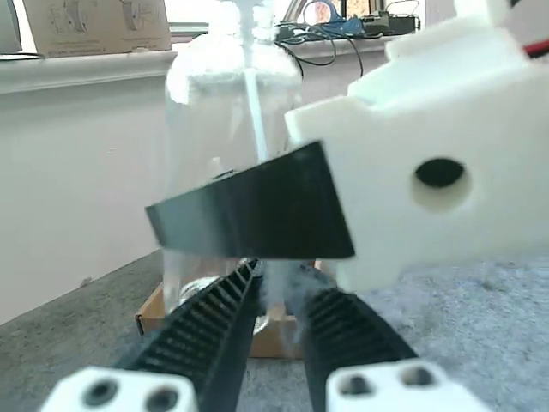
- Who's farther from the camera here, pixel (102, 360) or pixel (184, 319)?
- pixel (102, 360)
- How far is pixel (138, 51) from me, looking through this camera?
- 476mm
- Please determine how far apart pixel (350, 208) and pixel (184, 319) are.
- 52mm
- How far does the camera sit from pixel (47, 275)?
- 442mm
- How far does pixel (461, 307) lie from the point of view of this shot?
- 357mm
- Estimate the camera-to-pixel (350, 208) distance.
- 79mm
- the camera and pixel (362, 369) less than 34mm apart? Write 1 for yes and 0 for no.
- 0
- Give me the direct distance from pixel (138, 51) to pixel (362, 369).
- 490mm
